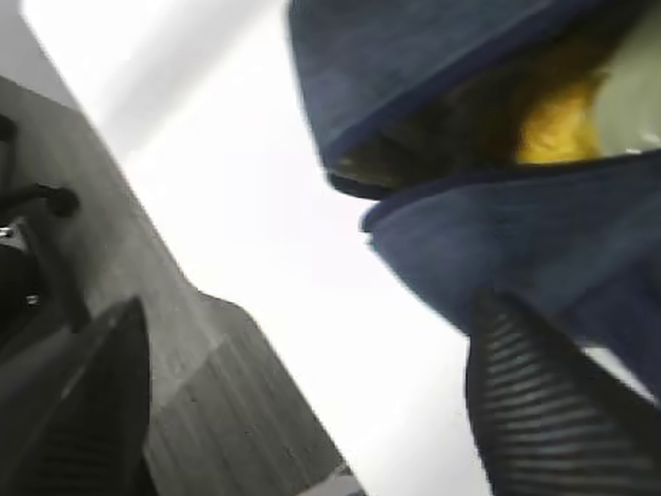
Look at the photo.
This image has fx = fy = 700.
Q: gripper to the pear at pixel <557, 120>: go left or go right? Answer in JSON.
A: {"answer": "right"}
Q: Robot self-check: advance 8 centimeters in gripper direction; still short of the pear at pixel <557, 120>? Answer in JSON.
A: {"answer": true}
